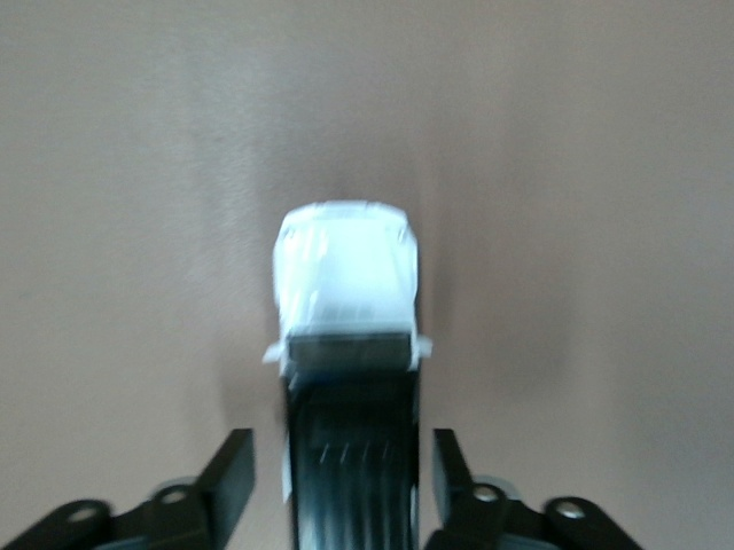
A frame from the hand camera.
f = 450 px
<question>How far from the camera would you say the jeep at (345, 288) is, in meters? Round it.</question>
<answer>around 0.15 m</answer>
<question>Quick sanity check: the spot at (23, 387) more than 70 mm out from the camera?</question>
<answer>yep</answer>
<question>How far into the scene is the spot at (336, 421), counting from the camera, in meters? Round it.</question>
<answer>around 0.14 m</answer>
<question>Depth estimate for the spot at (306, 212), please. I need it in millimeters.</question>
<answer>around 167 mm</answer>
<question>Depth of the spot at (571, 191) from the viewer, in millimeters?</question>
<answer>around 176 mm</answer>
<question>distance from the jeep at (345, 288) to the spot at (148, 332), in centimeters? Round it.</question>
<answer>around 8 cm</answer>
